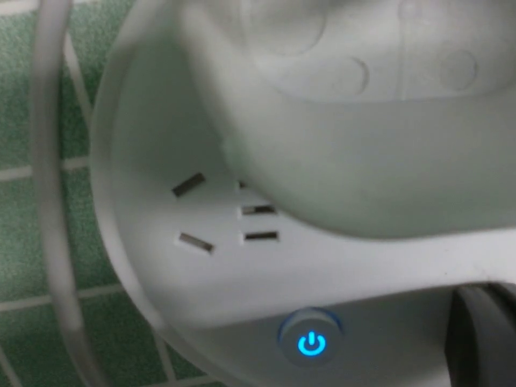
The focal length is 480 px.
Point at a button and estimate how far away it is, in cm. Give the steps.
Position in the image: (309, 337)
Opposite edges: (279, 345), (341, 329)
Apparent size = √((341 - 279)² + (345 - 329)²) = 64 px
True size ≈ 1.5 cm
Depth = focal length · true size / apparent size = 480 · 1.5 / 64 = 11.2 cm
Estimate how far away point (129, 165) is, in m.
0.099
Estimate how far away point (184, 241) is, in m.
0.105
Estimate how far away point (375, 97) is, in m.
0.100
